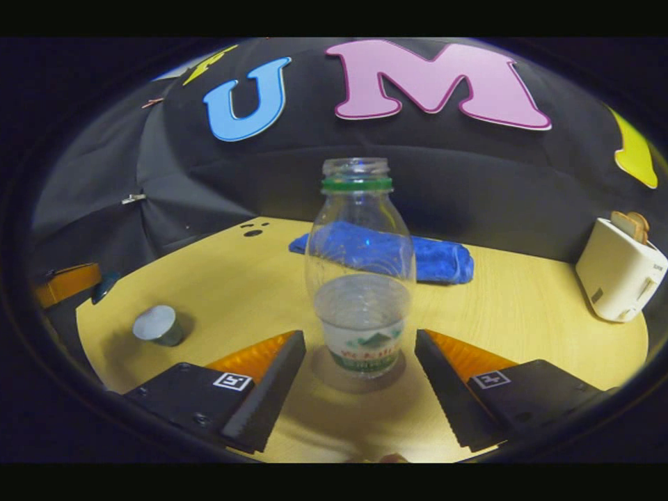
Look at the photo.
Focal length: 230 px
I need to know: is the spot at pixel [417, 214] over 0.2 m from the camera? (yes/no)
yes
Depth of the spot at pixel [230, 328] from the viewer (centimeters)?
approximately 25.9 cm
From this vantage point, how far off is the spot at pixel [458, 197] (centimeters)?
approximately 38.8 cm
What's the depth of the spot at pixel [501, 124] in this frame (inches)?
approximately 10.0 in
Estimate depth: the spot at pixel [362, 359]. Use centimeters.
approximately 15.0 cm
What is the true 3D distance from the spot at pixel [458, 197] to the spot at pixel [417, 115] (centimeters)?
approximately 19.3 cm
